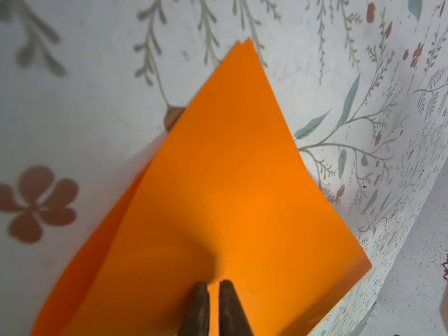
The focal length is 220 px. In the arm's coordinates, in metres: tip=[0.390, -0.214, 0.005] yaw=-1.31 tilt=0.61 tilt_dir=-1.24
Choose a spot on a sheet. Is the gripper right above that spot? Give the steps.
Sheet: at (227, 196)
Where the gripper would land: (207, 284)
Offset right in the picture ~ 0.009 m
Offset up in the picture ~ 0.041 m
Picture right, in the arm's axes = (cos(yaw), sin(yaw)) = (cos(-1.31), sin(-1.31)) = (0.258, -0.966)
Picture up, in the arm's axes = (-sin(yaw), cos(yaw)) = (0.966, 0.258)
Move = offset right * picture right + offset up * picture up = 0.009 * (0.258, -0.966) + 0.041 * (0.966, 0.258) = (0.042, 0.002) m
Target = tip + move = (0.390, -0.214) + (0.042, 0.002) = (0.432, -0.212) m
Length of the move = sqrt(0.042**2 + 0.002**2) = 0.042 m
Lined up (within 0.02 m)? 0.042 >= 0.02, so no
